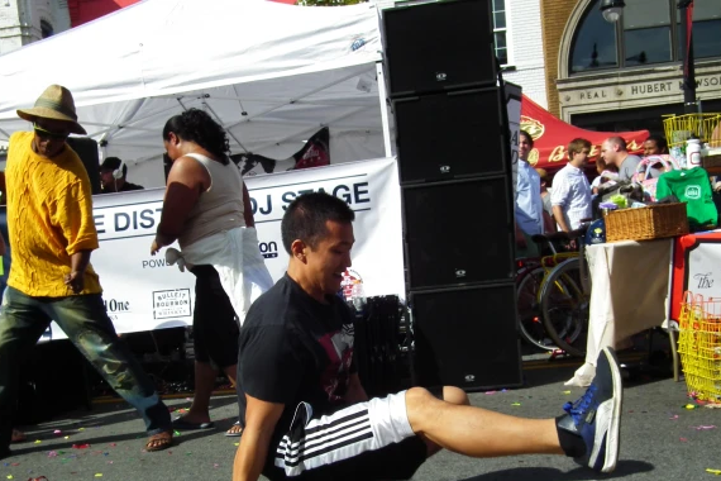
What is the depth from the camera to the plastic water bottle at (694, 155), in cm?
732.0
